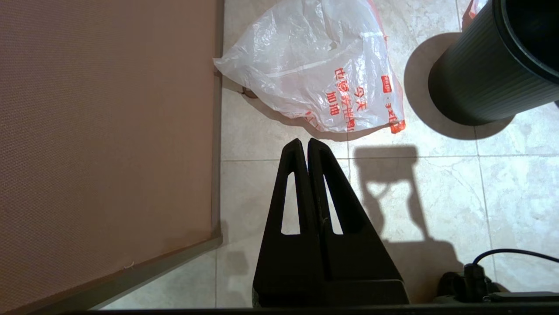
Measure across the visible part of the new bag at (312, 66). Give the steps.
Real size ≈ 37.7 cm
Edges: (215, 66), (391, 66)
Size in the image = 391 − 215 = 176 px
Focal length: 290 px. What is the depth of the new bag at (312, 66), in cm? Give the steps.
Distance = focal length × real size ÷ size in the image = 290 × 37.7 ÷ 176 = 62.1 cm
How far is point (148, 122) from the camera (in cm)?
37.7
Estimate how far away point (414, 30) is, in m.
0.734
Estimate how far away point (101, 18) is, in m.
0.299
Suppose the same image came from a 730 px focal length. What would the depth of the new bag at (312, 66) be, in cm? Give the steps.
Distance = focal length × real size ÷ size in the image = 730 × 37.7 ÷ 176 = 156.4 cm
